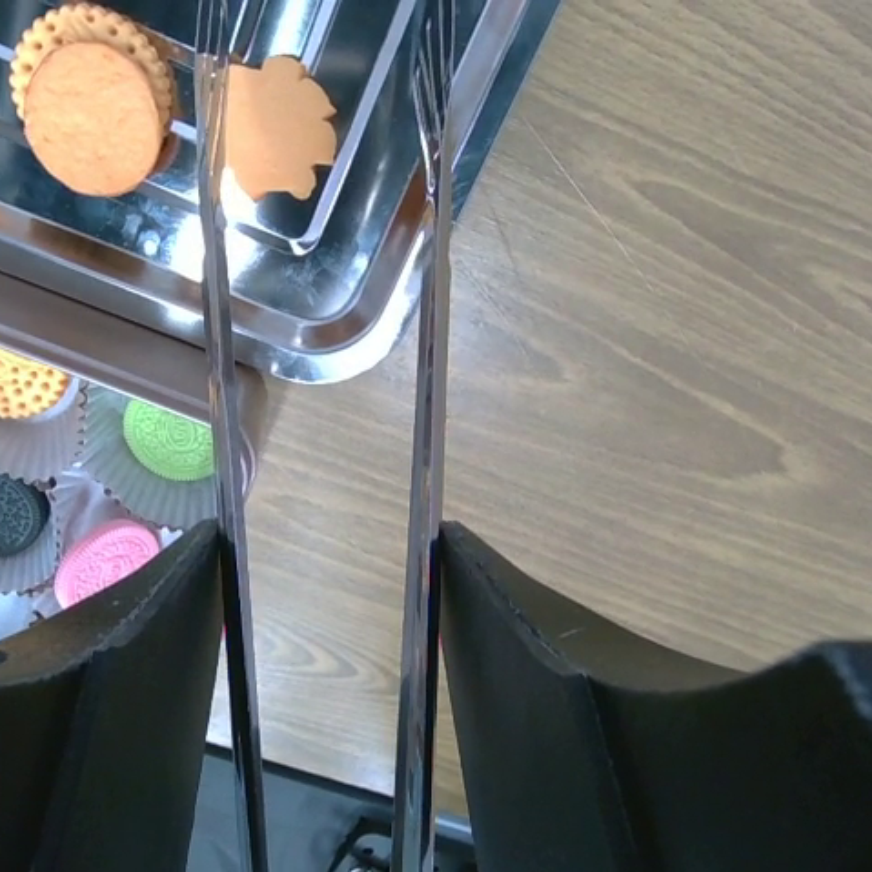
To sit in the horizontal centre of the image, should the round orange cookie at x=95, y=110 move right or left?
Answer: right
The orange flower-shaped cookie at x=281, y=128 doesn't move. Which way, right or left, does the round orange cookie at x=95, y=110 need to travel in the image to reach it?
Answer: right
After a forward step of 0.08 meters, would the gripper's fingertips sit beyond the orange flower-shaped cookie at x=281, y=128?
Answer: no
